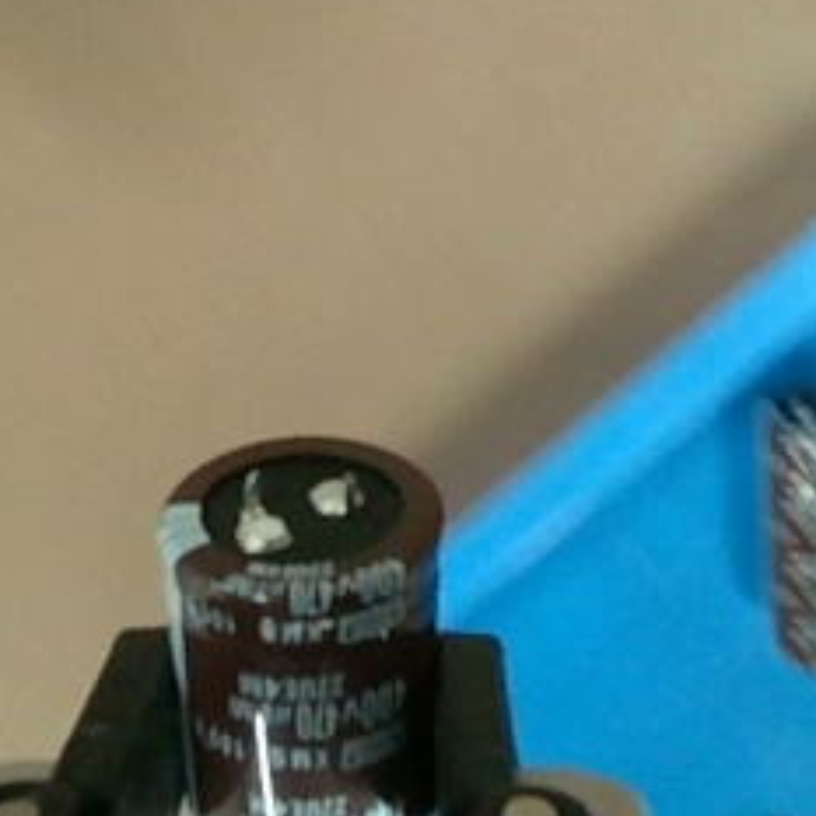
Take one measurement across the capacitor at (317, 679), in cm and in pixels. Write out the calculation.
True span ≈ 2.7 cm
Edges: (180, 679), (432, 679)
Span in pixels = 432 - 180 = 252 px
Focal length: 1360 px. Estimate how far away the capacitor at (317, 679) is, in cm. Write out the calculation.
Distance from the camera = focal length · true span / span in pixels = 1360 · 2.7 / 252 = 14.6 cm
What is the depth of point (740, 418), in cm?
32.4
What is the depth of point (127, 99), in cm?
33.0
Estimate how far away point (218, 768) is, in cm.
14.5
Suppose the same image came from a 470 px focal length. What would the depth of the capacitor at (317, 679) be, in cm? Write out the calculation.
Distance from the camera = focal length · true span / span in pixels = 470 · 2.7 / 252 = 5.0 cm
